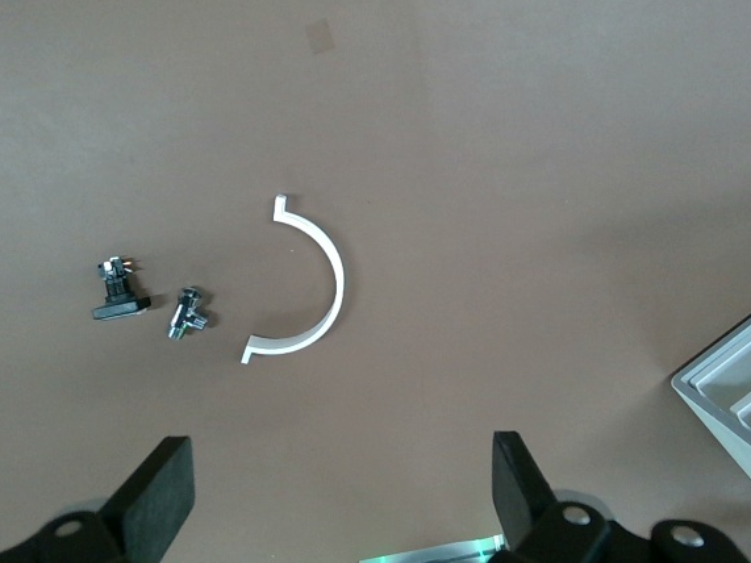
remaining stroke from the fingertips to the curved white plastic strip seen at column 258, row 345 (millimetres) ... 411
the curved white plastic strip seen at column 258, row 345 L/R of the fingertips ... left
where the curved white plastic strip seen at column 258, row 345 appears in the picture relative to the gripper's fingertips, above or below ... above
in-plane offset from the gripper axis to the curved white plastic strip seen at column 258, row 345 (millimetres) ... 126 to the left, then 79 down
